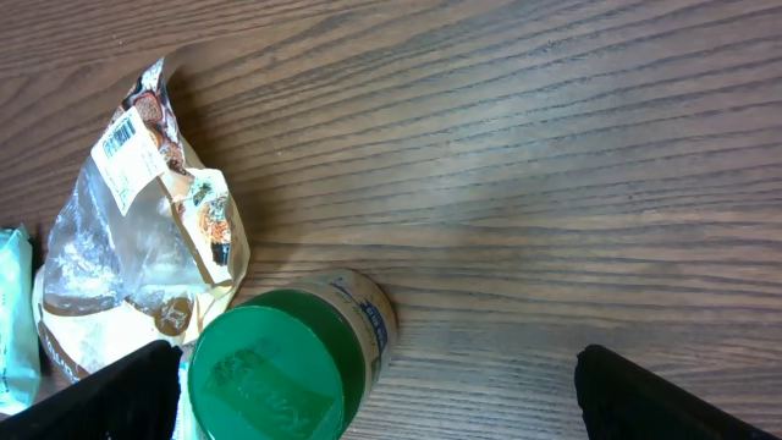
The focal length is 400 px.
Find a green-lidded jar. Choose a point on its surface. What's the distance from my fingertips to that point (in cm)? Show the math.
Where the fingertips would meet: pixel (386, 363), depth ≈ 9.5 cm
Green-lidded jar: pixel (291, 353), depth ≈ 14.3 cm
Ahead = object depth − fingertip depth = 14.3 − 9.5 = 4.8 cm
Right of the fingertips ≈ -3.4 cm
Down from the fingertips ≈ 1.4 cm
Straight-line distance = √(ahead² + right² + down²) = √(4.8² + (-3.4)² + 1.4²) = 6.0 cm
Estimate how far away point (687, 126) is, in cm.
18.0
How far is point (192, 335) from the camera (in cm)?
24.3
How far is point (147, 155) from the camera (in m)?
0.208
